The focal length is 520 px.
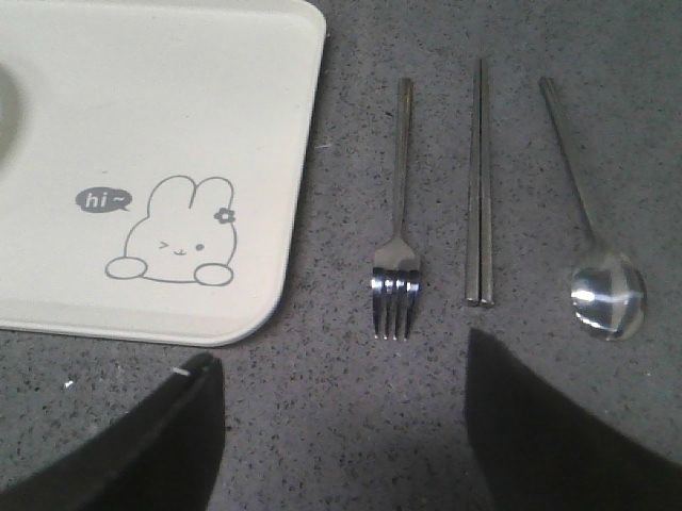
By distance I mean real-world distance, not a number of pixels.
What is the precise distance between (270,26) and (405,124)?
133 mm

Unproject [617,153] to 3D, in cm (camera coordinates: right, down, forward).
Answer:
(16.8, -5.4, 31.8)

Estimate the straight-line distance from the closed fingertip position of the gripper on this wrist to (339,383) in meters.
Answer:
0.135

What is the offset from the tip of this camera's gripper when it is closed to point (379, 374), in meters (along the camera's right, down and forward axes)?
(0.017, 0.030, 0.133)

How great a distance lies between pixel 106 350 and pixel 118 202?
0.290 ft

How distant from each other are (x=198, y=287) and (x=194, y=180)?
0.072 m

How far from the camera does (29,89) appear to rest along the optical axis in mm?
350

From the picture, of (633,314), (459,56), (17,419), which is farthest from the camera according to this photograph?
(459,56)

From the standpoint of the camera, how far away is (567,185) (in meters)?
0.306

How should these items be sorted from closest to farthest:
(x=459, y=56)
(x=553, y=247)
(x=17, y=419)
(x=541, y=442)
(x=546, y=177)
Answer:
(x=541, y=442) → (x=17, y=419) → (x=553, y=247) → (x=546, y=177) → (x=459, y=56)

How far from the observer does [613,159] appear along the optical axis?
0.316 metres

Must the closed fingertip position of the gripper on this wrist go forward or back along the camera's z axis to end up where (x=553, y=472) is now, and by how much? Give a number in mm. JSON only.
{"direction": "back", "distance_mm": 40}

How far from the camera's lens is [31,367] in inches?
9.93

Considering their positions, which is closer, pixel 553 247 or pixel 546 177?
pixel 553 247

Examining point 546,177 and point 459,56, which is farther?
point 459,56

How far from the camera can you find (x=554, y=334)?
0.259 metres

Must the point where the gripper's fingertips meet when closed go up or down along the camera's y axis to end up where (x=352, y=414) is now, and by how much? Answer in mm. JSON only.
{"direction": "down", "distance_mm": 46}

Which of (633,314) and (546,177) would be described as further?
(546,177)

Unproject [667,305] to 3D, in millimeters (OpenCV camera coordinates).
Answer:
(166, 31, 266)

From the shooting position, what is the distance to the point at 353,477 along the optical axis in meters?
0.226

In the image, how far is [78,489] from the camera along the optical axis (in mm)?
66

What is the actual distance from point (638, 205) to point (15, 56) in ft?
1.358

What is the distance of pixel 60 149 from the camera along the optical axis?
0.323 metres

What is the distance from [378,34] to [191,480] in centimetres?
34.9

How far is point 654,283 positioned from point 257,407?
0.210m

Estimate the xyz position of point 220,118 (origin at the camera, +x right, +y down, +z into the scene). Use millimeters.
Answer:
(-75, -79, 335)

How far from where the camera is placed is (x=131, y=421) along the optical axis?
0.276 feet
